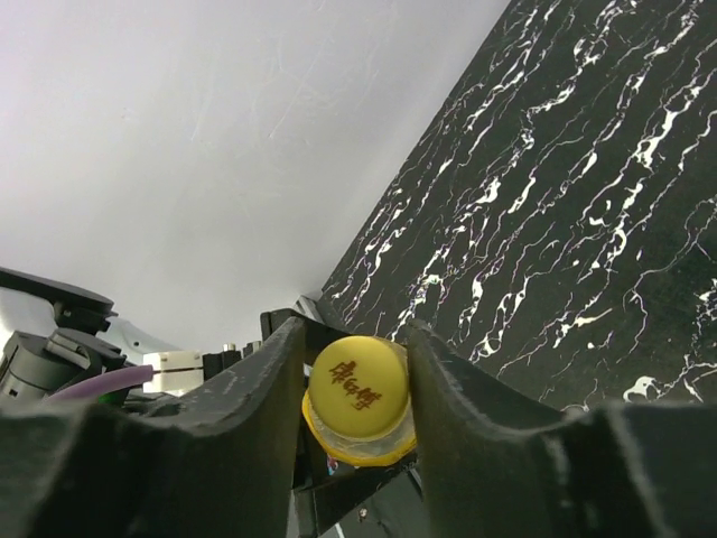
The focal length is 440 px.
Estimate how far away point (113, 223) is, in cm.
69.7
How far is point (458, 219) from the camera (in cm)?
61.4
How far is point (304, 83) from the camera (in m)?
0.709
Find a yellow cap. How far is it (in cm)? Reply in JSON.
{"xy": [360, 376], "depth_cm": 12.9}
